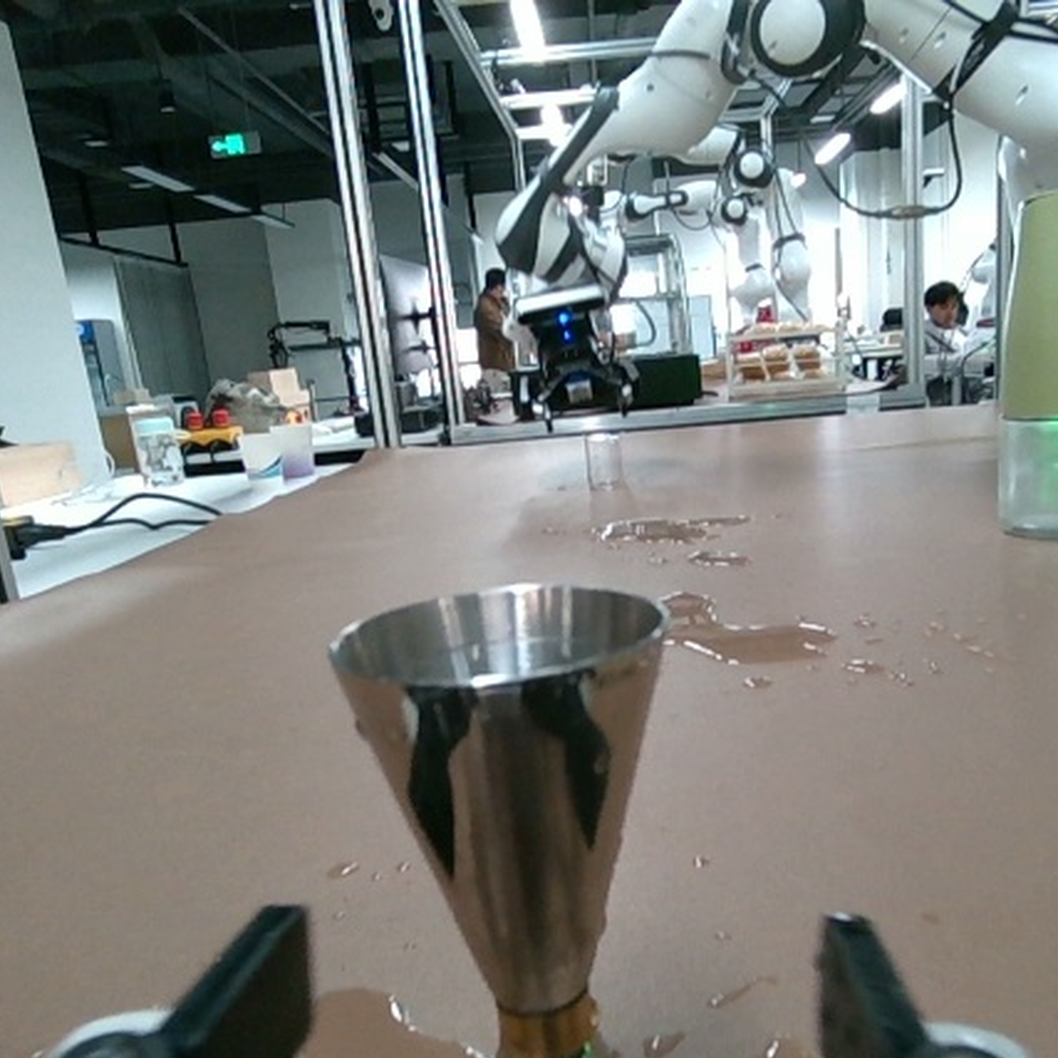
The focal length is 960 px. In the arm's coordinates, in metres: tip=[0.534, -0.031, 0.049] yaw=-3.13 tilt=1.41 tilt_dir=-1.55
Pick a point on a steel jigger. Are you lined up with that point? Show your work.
Steel jigger: pixel (501, 747)
Going straight down, the gripper lands at: (564, 968)
Gap right in the picture ≈ 0.002 m
Gap up in the picture ≈ -0.034 m (measured parallel to the ground, though from here the point appears above the landing spot)
Picture right, in the arm's axes = (cos(yaw), sin(yaw)) = (cos(-3.13), sin(-3.13)) = (-1.000, -0.012)
Picture up, in the arm's axes = (-sin(yaw), cos(yaw)) = (0.012, -1.000)
Move = gap right * picture right + gap up * picture up = 0.002 * (-1.000, -0.012) + (-0.034) * (0.012, -1.000) = (-0.002, 0.034) m
Goal = tip + move = (0.534, -0.031) + (-0.002, 0.034) = (0.532, 0.003) m
Length of the move = sqrt((-0.002)^2 + 0.034^2) = 0.034 m
Lined up (within 0.02 m)? 0.034 >= 0.02, so no
